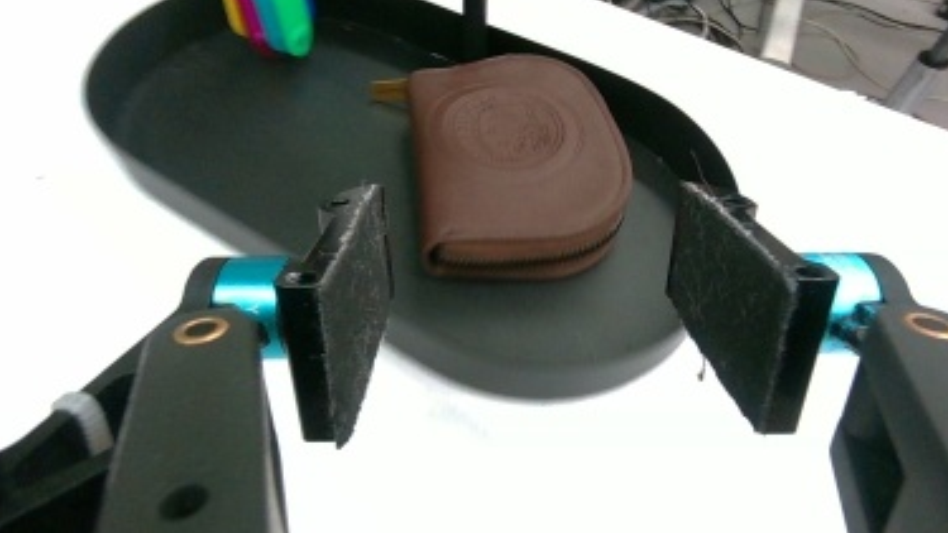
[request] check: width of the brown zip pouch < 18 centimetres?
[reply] Yes.
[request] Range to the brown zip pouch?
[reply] About 21.4 centimetres.
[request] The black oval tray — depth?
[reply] About 26.9 centimetres.
